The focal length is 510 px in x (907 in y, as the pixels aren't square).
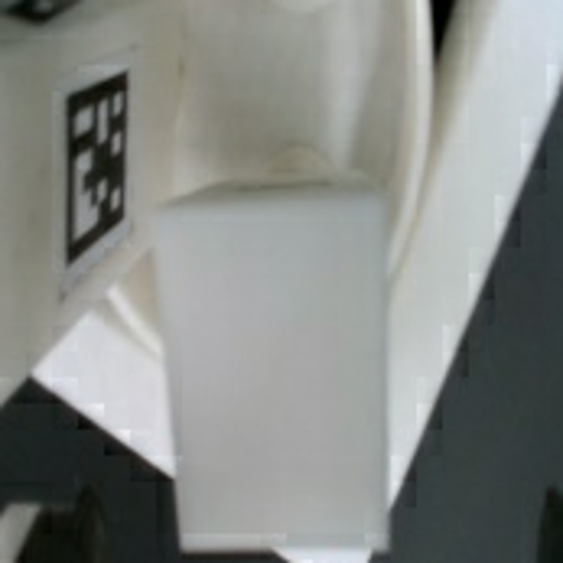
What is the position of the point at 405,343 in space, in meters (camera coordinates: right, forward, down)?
(0.037, 0.152, 0.010)

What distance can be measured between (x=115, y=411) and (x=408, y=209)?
3.75 inches

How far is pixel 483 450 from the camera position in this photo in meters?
0.19

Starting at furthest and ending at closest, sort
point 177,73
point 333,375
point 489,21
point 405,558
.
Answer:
1. point 405,558
2. point 177,73
3. point 489,21
4. point 333,375

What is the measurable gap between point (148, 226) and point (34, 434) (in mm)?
94

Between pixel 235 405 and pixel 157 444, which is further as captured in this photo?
pixel 157 444

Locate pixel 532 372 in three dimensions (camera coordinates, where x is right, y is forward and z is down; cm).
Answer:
(9.0, 18.4, 1.8)

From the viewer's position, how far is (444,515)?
0.660ft

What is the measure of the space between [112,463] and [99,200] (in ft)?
0.34

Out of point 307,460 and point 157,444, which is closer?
point 307,460

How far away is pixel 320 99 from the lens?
16.0 cm

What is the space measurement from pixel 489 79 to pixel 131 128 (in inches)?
3.60

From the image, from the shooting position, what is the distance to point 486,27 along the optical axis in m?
0.13

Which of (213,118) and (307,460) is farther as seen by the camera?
(213,118)

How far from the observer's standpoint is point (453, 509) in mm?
200

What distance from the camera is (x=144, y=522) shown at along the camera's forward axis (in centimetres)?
20.9

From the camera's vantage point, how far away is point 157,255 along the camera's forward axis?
8.2 cm

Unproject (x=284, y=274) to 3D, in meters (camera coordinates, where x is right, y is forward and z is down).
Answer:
(0.001, 0.081, -0.001)

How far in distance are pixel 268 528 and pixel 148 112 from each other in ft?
0.24

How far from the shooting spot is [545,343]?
0.18 metres

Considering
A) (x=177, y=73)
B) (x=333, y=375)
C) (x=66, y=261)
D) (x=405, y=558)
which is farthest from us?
(x=405, y=558)

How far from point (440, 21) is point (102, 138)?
0.335 ft

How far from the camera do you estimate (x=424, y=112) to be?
0.455 feet
